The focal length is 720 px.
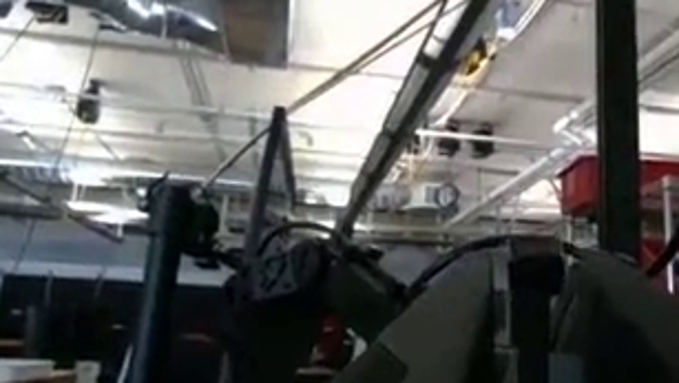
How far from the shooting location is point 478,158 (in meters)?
5.00

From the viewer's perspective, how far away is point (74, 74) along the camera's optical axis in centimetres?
478.4

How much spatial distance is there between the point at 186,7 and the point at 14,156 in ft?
8.08

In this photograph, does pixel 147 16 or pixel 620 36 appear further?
pixel 147 16

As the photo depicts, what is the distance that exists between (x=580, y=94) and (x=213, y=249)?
137.06 inches

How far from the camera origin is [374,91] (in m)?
4.35

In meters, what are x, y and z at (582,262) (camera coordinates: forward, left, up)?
(0.098, -0.034, -0.010)

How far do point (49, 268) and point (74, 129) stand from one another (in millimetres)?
962

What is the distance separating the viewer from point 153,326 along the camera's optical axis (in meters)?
1.11

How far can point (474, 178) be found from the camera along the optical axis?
198.06 inches

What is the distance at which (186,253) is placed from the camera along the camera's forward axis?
1.17m

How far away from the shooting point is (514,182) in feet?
16.13

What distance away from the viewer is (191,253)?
1183 mm

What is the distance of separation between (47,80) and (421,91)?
2757mm

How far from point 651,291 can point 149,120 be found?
539.1 centimetres

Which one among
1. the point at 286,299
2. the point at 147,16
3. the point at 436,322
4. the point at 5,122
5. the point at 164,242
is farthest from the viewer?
the point at 5,122

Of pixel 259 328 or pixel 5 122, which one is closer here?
pixel 259 328

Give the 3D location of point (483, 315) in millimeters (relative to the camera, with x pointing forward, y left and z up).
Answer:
(81, -17, -14)

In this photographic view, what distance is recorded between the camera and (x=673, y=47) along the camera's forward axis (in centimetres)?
348.5

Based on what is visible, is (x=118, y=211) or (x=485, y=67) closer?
(x=485, y=67)

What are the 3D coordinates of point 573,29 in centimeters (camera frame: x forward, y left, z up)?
(355.7, -122.0, 84.3)

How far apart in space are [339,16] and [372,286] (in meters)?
3.42

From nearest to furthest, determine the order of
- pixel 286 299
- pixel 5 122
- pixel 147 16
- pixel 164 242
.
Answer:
1. pixel 286 299
2. pixel 164 242
3. pixel 147 16
4. pixel 5 122
